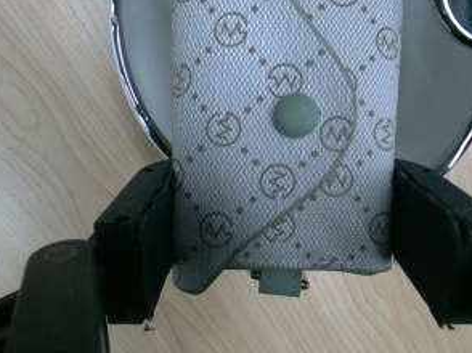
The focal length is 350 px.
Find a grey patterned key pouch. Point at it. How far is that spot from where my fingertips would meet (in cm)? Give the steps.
Where the fingertips would meet: pixel (280, 180), depth ~ 11.2 cm
Grey patterned key pouch: pixel (284, 68), depth ~ 8.0 cm
Ahead = object depth - fingertip depth = 8.0 - 11.2 = -3.2 cm
Right of the fingertips ~ -0.2 cm
Down from the fingertips ~ -2.8 cm
Distance = sqrt(ahead**2 + right**2 + down**2) = sqrt((-3.2)**2 + (-0.2)**2 + (-2.8)**2) = 4.3 cm
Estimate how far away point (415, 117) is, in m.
0.135
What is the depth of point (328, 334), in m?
0.253
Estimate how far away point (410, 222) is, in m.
0.081
